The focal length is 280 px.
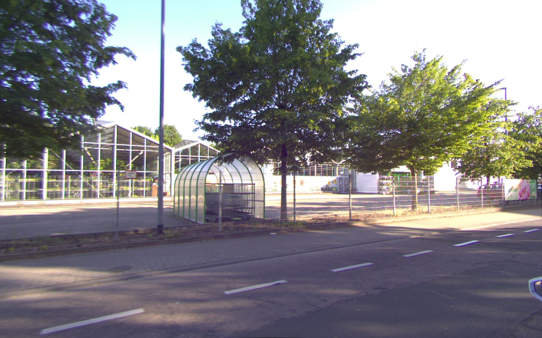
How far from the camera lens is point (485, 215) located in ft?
42.9

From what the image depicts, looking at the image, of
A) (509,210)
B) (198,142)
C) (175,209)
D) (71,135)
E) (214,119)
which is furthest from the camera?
(198,142)

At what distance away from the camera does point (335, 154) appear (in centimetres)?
935

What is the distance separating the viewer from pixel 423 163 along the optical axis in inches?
458

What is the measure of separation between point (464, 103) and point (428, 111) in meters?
1.47

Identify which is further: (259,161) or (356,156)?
(356,156)

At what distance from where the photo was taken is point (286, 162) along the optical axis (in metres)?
10.5

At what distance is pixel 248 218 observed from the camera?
9656 mm

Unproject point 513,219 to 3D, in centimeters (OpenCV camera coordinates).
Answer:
(1039, 203, 1200)

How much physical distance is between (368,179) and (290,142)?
29.1 meters

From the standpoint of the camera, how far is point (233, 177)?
498 inches

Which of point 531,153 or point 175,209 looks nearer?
point 175,209

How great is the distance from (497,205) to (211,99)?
17781mm

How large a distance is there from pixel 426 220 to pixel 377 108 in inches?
187

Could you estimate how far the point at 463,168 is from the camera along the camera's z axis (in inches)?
680

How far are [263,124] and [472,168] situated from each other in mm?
13831

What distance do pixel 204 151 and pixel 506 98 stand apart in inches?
1053

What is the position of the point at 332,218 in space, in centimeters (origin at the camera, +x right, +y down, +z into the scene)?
(219, 168, 1033)

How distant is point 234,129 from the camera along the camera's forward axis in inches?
346

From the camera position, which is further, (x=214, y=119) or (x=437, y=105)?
(x=437, y=105)

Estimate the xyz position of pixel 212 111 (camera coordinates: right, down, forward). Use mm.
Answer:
(-1933, -1822, 8818)

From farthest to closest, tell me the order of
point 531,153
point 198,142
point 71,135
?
point 198,142 → point 531,153 → point 71,135

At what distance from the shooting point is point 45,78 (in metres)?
7.19
